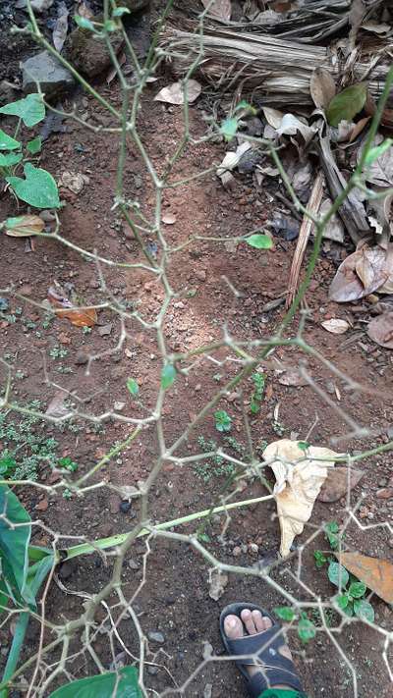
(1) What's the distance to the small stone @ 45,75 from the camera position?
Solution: 140.2 centimetres.
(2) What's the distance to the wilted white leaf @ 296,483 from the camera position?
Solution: 124.4 centimetres.
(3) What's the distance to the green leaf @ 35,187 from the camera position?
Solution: 132.1 centimetres.
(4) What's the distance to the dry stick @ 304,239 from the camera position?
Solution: 140.3 centimetres.
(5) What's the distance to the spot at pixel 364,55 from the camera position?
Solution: 141.0 centimetres.
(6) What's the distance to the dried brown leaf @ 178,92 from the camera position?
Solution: 144.8 centimetres.
